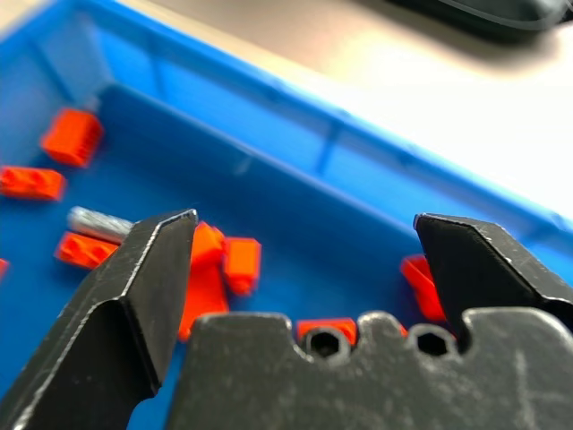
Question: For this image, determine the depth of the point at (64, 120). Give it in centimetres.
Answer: 21.0 cm

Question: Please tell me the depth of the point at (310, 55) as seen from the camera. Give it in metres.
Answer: 0.298 m

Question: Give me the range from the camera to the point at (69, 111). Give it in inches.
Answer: 8.4 in

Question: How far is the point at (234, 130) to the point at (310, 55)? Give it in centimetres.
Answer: 12.2 cm

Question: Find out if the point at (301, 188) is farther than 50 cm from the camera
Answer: no

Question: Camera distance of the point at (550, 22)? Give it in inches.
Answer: 12.5 in

